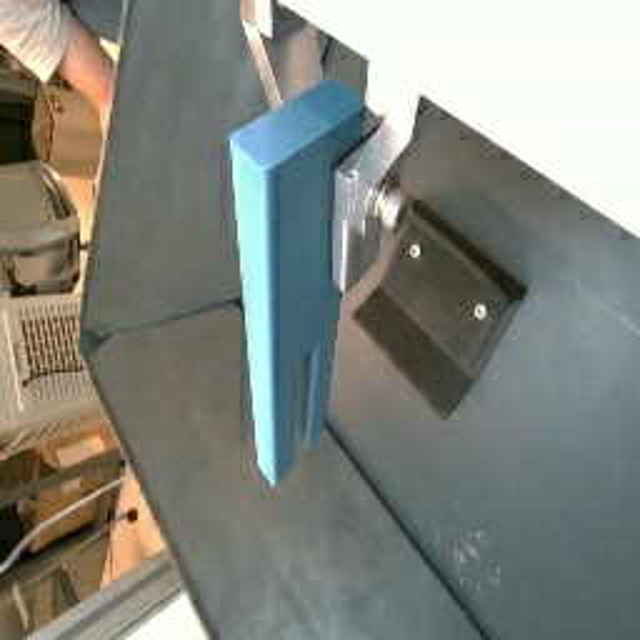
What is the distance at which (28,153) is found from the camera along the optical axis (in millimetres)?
2385

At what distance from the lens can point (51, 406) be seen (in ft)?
4.354

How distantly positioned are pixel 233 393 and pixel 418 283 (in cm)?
26.1

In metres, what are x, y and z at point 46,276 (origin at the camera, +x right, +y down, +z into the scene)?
(-1.182, -0.145, 1.714)

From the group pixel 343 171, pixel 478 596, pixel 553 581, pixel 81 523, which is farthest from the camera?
pixel 81 523

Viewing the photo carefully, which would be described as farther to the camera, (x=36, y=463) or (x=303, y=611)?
(x=36, y=463)

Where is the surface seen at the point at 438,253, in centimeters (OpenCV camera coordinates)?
(12.0, -4.7, 37.2)

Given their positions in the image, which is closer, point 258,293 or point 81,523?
point 258,293

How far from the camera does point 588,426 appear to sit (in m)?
0.315

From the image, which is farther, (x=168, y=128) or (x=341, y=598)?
(x=168, y=128)

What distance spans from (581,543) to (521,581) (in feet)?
0.199

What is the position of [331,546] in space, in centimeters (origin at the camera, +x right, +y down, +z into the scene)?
(2.0, 18.5, 42.3)

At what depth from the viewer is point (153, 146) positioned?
0.474 meters

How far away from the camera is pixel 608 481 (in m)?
0.309

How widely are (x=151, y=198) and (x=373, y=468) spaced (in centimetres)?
37.4

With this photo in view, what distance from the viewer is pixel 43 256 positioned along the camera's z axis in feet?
5.550

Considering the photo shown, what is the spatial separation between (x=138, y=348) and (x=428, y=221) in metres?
0.426

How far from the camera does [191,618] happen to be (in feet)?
1.607

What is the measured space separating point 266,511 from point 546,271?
0.339 meters

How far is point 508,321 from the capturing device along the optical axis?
0.340m

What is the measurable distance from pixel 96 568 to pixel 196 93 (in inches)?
124.65

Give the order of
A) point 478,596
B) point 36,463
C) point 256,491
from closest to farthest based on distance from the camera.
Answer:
point 478,596, point 256,491, point 36,463

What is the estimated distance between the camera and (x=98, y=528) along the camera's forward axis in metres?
2.701
